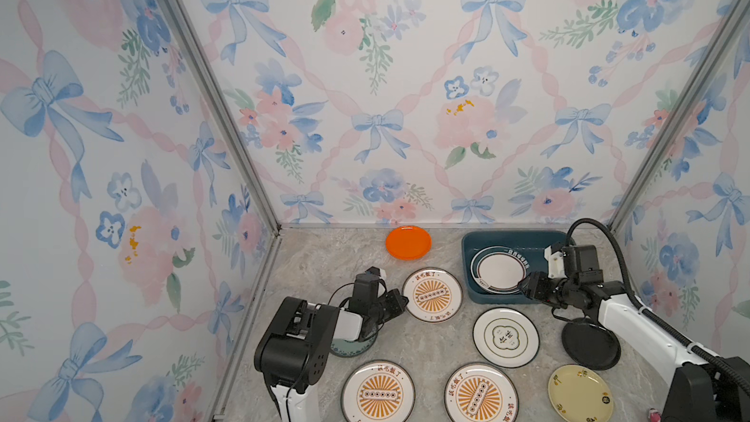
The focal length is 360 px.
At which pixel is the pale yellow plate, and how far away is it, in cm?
(580, 396), 86.2 cm
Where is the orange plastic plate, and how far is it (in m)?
(404, 242), 1.183 m
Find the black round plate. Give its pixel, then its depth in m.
(589, 344), 0.943 m
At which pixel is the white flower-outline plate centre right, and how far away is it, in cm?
(503, 337), 96.3 cm
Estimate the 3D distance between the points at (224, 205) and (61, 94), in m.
0.478
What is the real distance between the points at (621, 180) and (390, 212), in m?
0.757
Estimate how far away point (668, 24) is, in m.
0.796
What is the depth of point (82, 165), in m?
0.544
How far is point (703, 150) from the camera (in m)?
0.888
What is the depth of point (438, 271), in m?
1.071
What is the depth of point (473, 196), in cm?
118.1
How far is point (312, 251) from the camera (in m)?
1.158
